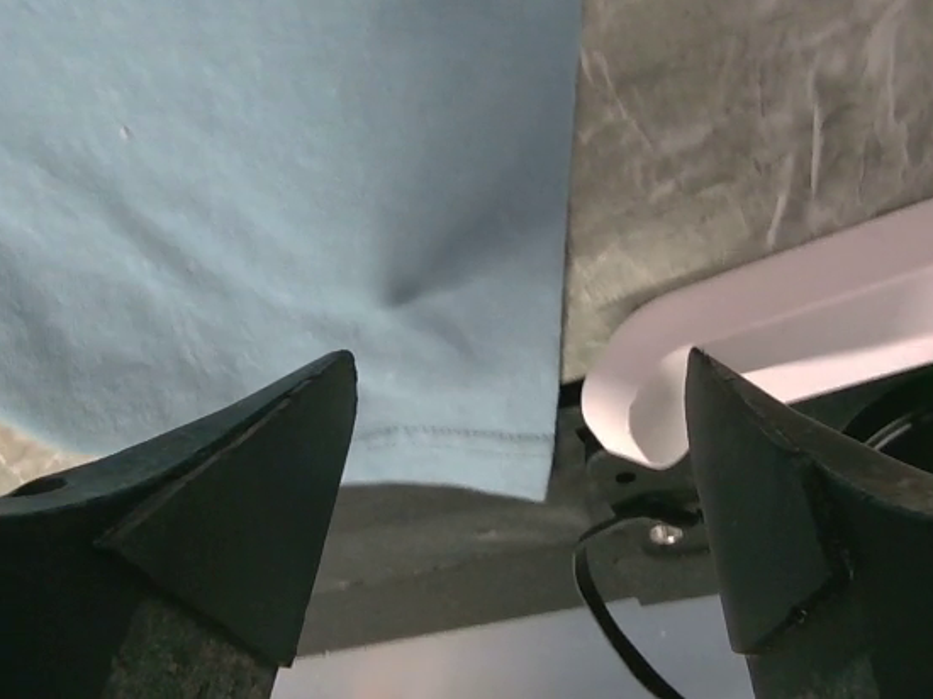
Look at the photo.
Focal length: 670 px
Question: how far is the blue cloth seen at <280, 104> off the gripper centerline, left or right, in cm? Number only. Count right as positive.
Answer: -4.6

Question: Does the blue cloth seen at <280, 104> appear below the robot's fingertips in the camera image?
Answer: no

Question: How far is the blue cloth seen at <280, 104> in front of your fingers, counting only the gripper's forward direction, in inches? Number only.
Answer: 1.2

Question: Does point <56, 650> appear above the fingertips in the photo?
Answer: no

